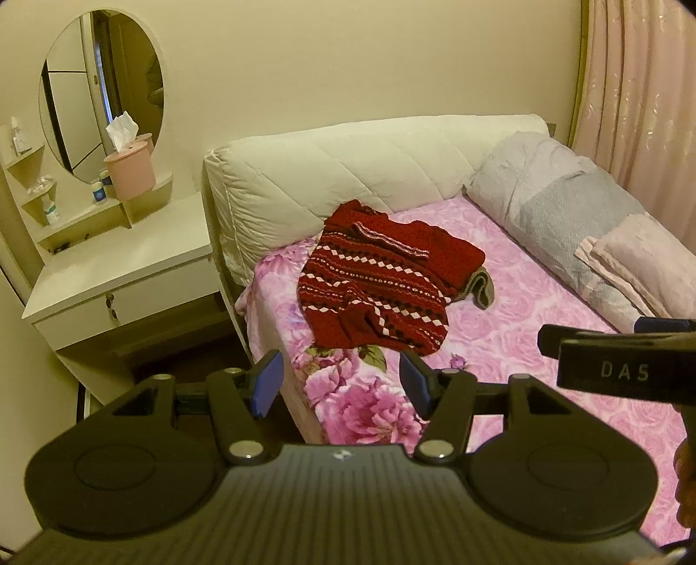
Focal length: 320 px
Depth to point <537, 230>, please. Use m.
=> ~0.823 m.
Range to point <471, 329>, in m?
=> ~0.645 m.
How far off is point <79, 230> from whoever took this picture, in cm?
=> ~88.5 cm.
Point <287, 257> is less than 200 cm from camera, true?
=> Yes.
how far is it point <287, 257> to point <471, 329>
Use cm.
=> ~58.9 cm.
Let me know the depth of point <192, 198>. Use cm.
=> ~103.3 cm.
